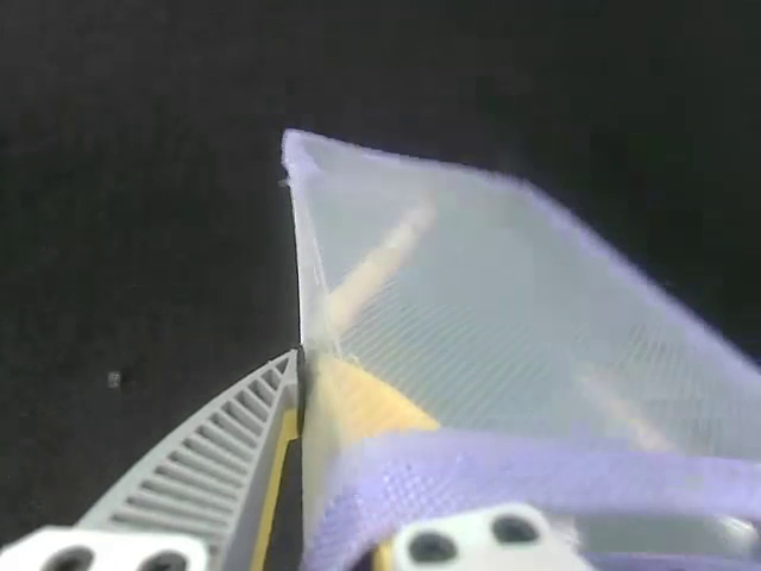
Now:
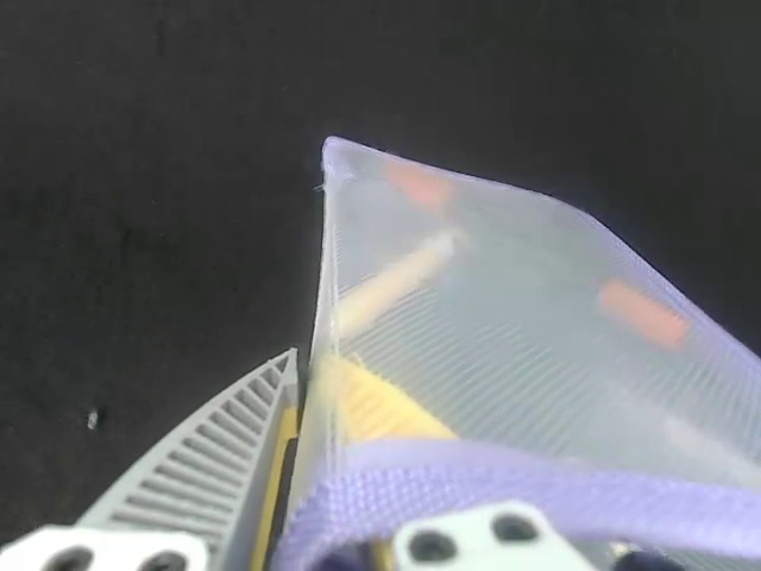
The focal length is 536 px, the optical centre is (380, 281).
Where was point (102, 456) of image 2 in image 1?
[121, 438]
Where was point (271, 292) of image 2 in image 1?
[254, 265]
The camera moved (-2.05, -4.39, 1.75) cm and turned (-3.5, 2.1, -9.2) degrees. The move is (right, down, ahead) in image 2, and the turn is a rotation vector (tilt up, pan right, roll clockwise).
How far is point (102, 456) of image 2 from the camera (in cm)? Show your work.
Same point in image 1: (121, 438)
Lens distortion: small
Without the rotation = (121, 438) rotated by (3.5, -2.1, 9.2) degrees = (81, 361)
Parallax in y = 361 - 456 = -95 px
Pixels from centre = 361 - 281 = 80 px
Depth = (focal length * move down - pixels from centre * move ahead) / parallax = (536 * (-4.39) - 80 * 1.75) / (-95) = (-2353.04 - 140) / (-95) = -2493.04 / (-95) = 26.2 cm
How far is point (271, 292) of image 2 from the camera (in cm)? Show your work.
Same point in image 1: (254, 265)
Lens distortion: small
Without the rotation = (254, 265) rotated by (3.5, -2.1, 9.2) degrees = (239, 210)
Parallax in y = 210 - 292 = -82 px
Pixels from centre = 210 - 281 = -71 px
Depth = (focal length * move down - pixels from centre * move ahead) / parallax = (536 * (-4.39) - (-71) * 1.75) / (-82) = (-2353.04 - (-124.25)) / (-82) = -2228.79 / (-82) = 27.2 cm
